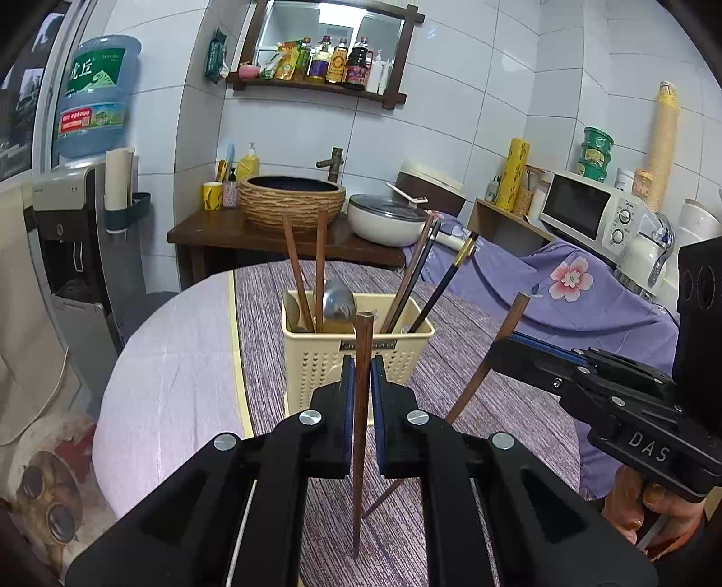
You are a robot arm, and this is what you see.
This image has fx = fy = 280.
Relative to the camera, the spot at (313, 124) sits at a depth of 101.7 centimetres.
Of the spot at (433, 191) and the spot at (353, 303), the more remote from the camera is the spot at (433, 191).
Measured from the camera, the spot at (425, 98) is 101.2 centimetres away.
